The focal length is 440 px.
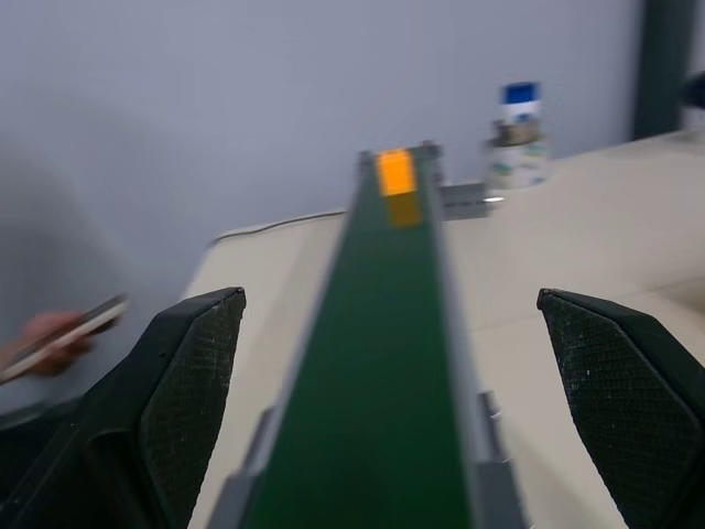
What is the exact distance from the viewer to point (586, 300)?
0.090 metres

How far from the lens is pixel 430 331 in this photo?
0.217 metres

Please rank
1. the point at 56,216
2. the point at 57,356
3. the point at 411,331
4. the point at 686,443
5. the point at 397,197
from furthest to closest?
the point at 56,216
the point at 57,356
the point at 397,197
the point at 411,331
the point at 686,443

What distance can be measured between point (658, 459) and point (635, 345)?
1.7 cm

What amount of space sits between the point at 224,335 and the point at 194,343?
18 millimetres

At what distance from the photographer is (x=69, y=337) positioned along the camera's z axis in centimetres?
59.9

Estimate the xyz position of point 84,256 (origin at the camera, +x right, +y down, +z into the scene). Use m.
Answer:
(-0.530, -0.020, 0.853)

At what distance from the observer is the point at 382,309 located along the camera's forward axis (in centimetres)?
24.1

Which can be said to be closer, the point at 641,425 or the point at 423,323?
the point at 641,425

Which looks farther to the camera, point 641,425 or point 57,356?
point 57,356

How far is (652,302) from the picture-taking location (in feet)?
1.071

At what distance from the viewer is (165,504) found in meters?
0.063

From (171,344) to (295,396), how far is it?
0.127 m

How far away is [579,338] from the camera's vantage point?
0.288ft

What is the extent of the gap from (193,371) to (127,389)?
13 mm

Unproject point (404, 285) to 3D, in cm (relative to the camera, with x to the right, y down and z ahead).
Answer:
(3.1, 1.2, 26.5)

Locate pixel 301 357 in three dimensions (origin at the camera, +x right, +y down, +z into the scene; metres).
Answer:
(-0.025, 0.045, 0.214)

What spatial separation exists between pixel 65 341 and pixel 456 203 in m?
0.559

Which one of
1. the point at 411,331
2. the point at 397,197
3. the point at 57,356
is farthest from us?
the point at 57,356

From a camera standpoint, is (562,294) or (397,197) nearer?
(562,294)

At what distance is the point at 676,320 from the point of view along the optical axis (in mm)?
303

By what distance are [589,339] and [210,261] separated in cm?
58.1

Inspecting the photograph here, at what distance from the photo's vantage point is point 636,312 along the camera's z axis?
7.9 cm
